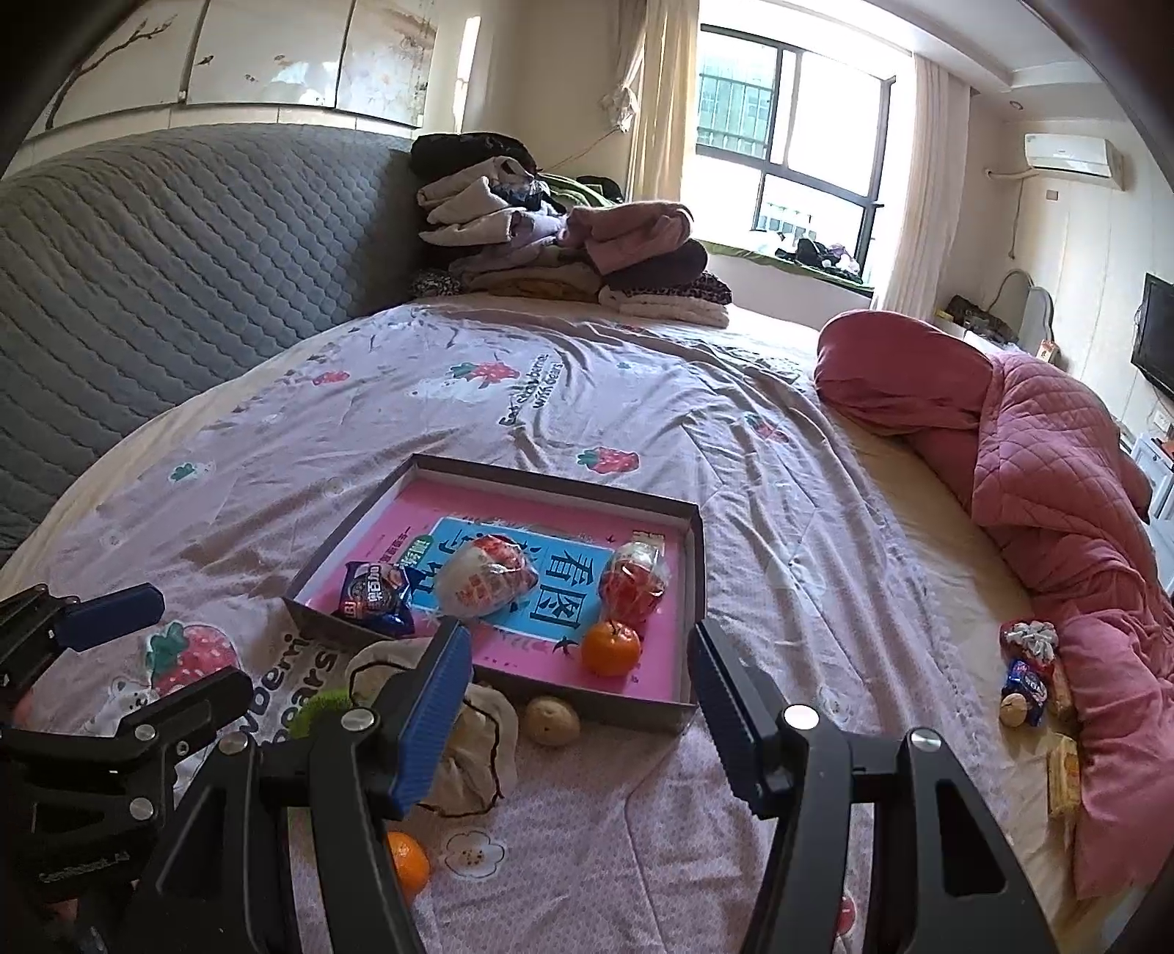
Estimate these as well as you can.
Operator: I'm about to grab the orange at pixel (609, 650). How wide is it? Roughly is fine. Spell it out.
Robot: Four centimetres.
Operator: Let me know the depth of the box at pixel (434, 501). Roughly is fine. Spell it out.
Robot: Forty-four centimetres.
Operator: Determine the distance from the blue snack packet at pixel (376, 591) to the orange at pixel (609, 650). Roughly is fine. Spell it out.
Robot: Seventeen centimetres.
